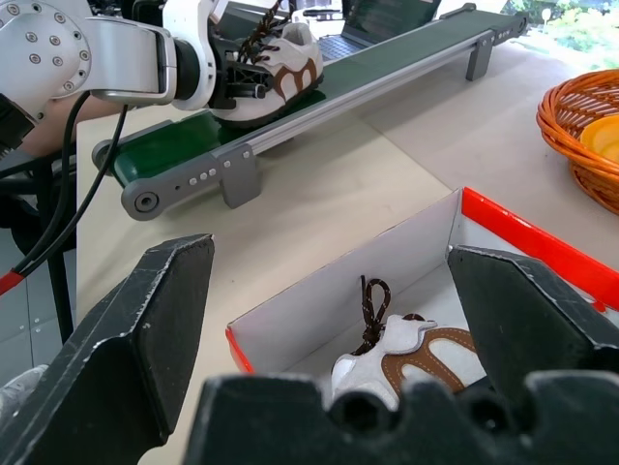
Let me know the depth of the spot at (269,308). (Unit: cm) Number only.
21.2
camera to the spot at (454,160) distance pls
(Unit: cm) Number only.
43.7
Work out which of the spot at (255,435) and the spot at (476,168) is closer to the camera.
spot at (255,435)
Tell me how far into the scene the spot at (582,232) sits, measured from the camera. (Unit: cm) Number only.
34.1
